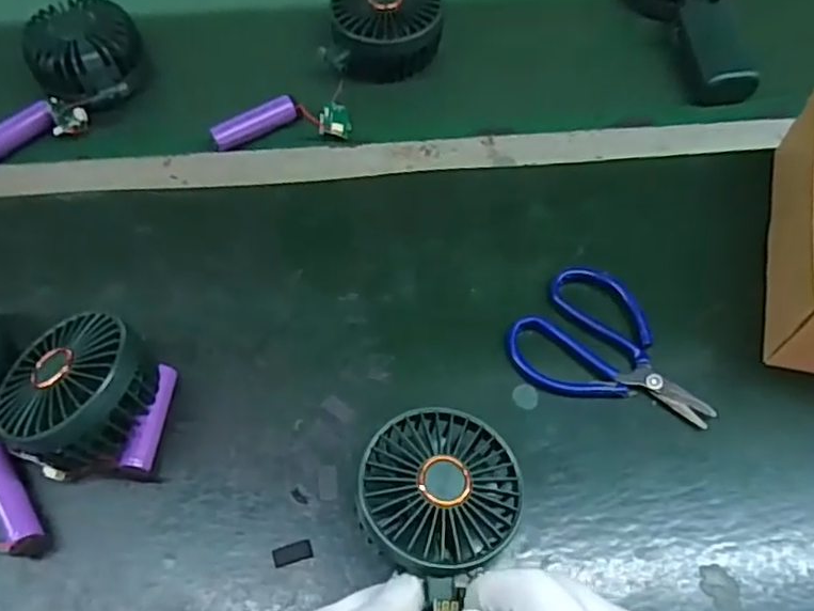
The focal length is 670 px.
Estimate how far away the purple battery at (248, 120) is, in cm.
50.8
